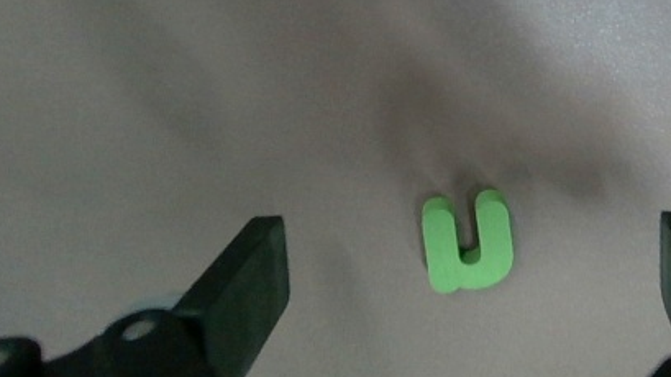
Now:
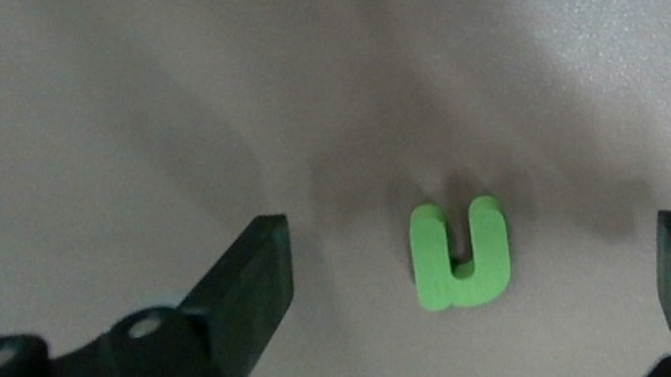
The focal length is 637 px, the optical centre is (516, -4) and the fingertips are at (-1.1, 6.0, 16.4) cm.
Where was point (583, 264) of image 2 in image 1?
[579, 251]
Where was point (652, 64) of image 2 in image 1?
[641, 70]
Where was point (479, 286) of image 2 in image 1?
[485, 270]
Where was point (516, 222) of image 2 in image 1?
[518, 214]
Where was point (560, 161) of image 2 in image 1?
[557, 158]
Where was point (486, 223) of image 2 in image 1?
[491, 216]
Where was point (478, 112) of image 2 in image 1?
[481, 111]
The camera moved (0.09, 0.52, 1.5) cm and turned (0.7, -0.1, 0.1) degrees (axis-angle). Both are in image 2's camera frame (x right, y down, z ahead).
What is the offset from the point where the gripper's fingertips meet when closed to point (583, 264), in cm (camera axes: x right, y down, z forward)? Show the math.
In image 1: (579, 251)
Lens distortion: small
Corrected for the turn = (579, 251) rotated by (-0.7, 0.1, -0.1) degrees = (581, 260)
Disparity in y = 260 − 264 = -4 px, too small to triangulate
Estimated depth ≈ 16.1 cm
Right of the camera = (x − centre x) × depth ÷ focal length = (583 − 516) × 16.1 ÷ 637 = 1.7 cm
Down from the camera = (y − centre y) × depth ÷ focal length = (264 − (-4)) × 16.1 ÷ 637 = 6.8 cm
From the fingertips = (right, down, depth) − fingertips = (1.7, 6.8, 16.1) − (-1.1, 6.0, 16.4) = (2.8, 0.8, -0.3) cm
Would the fingertips close on that exact spot? maybe
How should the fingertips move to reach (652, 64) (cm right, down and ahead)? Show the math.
In image 1: (641, 70)
Lens distortion: small
Corrected for the turn = (641, 70) rotated by (-0.7, 0.1, -0.1) degrees = (642, 78)
Disparity in y = 78 − 64 = 14 px
Pixels from centre = 78 − (-4) = 82 px
Depth = (focal length × move down − pixels from centre × move ahead) ÷ disparity = (637 × 0.52 − 82 × 1.5) ÷ 14 = (331.24 − 123) ÷ 14 = 208.24 ÷ 14 = 14.9 cm
Right of the camera = (x − centre x) × depth ÷ focal length = (652 − 516) × 14.9 ÷ 637 = 3.2 cm
Down from the camera = (y − centre y) × depth ÷ focal length = (64 − (-4)) × 14.9 ÷ 637 = 1.6 cm
From the fingertips = (right, down, depth) − fingertips = (3.2, 1.6, 14.9) − (-1.1, 6.0, 16.4) = (4.3, -4.4, -1.5) cm
Would the fingertips close on that exact spot? no
